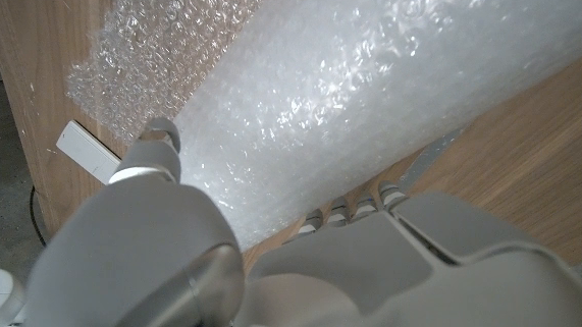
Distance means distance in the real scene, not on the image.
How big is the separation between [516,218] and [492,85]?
0.261 metres

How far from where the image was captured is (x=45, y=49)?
0.242 metres

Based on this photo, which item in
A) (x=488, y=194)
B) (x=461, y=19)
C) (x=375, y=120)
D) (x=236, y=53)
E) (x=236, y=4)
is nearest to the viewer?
(x=461, y=19)

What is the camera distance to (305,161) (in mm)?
135

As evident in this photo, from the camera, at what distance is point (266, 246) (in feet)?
1.165

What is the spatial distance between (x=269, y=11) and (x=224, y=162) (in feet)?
0.281

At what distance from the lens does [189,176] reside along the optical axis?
0.162 meters

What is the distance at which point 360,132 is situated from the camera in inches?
4.79

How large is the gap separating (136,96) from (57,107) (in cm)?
11.3

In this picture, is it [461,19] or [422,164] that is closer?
[461,19]

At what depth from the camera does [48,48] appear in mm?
241

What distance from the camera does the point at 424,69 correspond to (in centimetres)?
10.2

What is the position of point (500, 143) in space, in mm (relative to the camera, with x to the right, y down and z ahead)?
(212, -18, 230)

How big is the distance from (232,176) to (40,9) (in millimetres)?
257

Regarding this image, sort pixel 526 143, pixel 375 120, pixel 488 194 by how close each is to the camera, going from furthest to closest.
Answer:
pixel 488 194 > pixel 526 143 > pixel 375 120

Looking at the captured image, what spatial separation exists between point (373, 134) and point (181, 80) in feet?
0.673

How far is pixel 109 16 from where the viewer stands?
0.706 ft

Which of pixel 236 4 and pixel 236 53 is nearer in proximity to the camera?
pixel 236 53

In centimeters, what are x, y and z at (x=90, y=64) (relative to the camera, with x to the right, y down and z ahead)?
(-20.8, -9.4, 23.9)

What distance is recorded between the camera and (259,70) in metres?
0.129

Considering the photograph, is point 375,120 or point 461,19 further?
point 375,120

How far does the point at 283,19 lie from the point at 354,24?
39 millimetres

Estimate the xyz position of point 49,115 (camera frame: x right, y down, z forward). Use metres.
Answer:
(-0.299, -0.054, 0.283)
